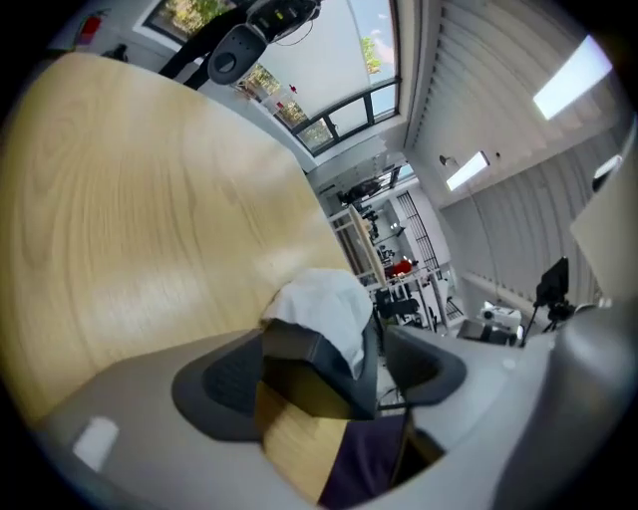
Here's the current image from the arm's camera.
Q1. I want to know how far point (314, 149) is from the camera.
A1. 283 cm.

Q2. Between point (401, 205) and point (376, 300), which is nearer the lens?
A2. Point (376, 300).

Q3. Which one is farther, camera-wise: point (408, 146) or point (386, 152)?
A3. Point (408, 146).

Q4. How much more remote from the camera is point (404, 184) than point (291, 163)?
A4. 368 cm.

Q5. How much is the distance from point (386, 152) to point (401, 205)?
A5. 217 cm.

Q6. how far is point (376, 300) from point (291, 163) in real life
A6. 322 cm.

